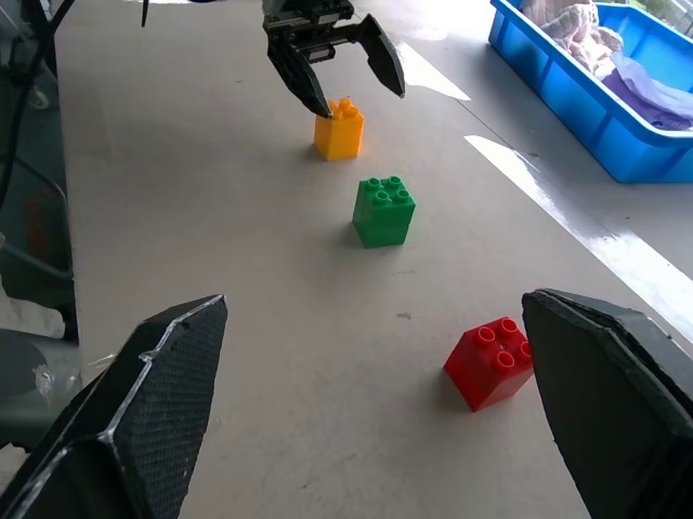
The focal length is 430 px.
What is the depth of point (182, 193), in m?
0.315
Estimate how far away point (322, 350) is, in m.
0.240
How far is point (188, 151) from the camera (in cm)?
34.8
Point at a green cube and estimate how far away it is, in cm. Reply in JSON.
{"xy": [383, 211], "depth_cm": 27.8}
